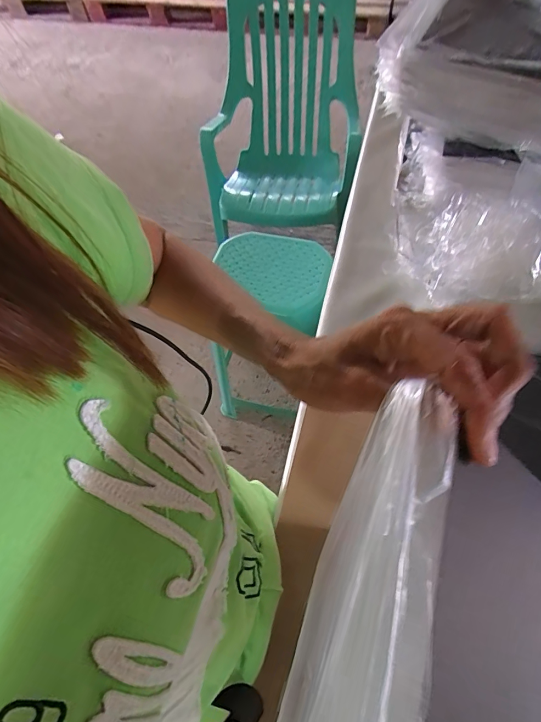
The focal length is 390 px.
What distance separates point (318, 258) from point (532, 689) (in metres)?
0.97

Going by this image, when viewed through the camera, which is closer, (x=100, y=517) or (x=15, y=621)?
(x=15, y=621)

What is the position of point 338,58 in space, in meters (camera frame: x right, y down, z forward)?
(0.321, -1.310, 1.903)

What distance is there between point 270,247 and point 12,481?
1.05 m

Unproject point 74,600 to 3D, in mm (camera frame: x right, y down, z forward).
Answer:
(-84, 105, 167)

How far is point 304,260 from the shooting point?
1100 mm

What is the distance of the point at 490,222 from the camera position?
0.56 meters

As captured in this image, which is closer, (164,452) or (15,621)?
(15,621)

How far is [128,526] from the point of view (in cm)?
18.6

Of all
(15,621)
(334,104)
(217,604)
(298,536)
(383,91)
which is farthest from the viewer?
(334,104)

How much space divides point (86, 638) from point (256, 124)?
222.8 cm

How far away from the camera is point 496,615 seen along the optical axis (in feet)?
1.26

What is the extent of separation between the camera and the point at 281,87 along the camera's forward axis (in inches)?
76.02

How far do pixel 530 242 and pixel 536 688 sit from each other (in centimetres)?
53.4

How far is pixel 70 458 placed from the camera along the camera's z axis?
0.572 feet

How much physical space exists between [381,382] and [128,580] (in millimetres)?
154

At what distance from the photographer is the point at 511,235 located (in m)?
0.55

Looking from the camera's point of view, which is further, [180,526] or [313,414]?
[313,414]

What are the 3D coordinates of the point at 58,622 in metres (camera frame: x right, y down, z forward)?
(-0.088, 0.111, 0.161)

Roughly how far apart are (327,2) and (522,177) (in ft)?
5.72

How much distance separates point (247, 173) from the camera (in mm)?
1995

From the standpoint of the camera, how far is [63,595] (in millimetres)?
164

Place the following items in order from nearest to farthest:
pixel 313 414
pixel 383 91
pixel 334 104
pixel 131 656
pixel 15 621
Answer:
pixel 15 621 < pixel 131 656 < pixel 313 414 < pixel 383 91 < pixel 334 104
